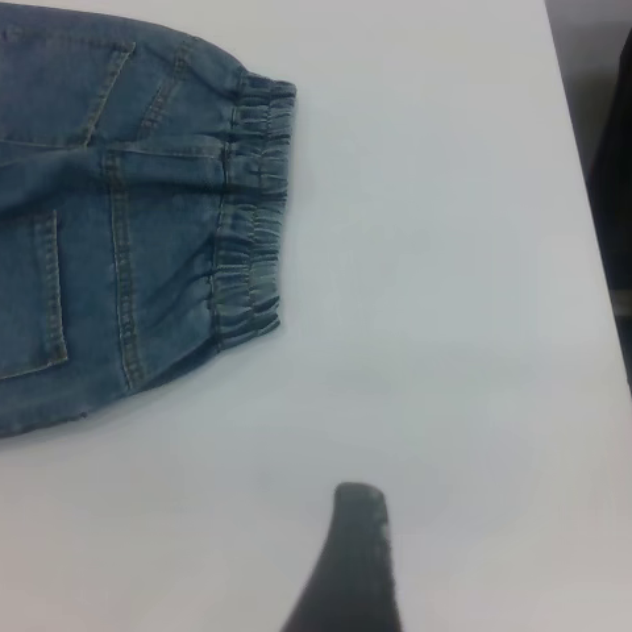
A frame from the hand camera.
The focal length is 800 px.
Say the depth of the puckered elastic waistband. Round it. Answer: Looks like 19 inches.
Would the puckered elastic waistband make it through a 0.9 inches-wide passage? Answer yes or no. Answer: No
